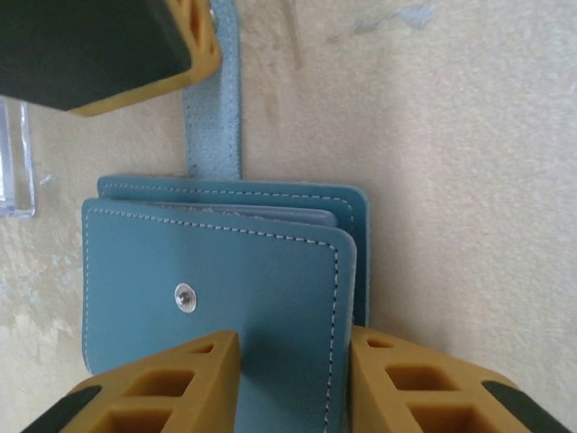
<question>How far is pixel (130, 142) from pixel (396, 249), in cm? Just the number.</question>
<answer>10.1</answer>
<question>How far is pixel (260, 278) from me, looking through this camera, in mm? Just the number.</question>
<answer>91</answer>
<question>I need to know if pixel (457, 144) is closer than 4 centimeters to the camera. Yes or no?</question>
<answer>No.</answer>
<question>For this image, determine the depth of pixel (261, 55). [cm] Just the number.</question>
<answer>10.0</answer>
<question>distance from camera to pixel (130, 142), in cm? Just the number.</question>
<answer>13.0</answer>
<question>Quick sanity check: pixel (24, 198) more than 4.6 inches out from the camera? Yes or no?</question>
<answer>Yes.</answer>
